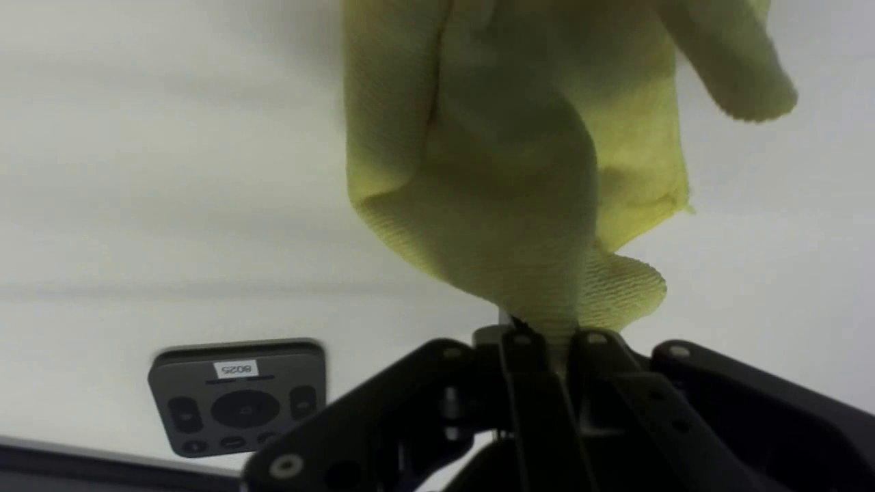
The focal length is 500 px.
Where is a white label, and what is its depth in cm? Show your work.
Pixel: (232, 370)
Edges: (216, 371), (257, 367)
Span in the image = √((257 − 216)² + (371 − 367)²) = 41 px
Real span ≈ 2.0 cm
Depth = focal length × real span / span in the image = 500 × 2.0 / 41 = 24.4 cm
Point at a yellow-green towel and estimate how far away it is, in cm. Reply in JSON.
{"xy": [515, 161], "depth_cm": 16.3}
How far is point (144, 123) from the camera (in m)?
0.177
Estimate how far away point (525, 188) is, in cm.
16.1
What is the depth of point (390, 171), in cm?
17.3
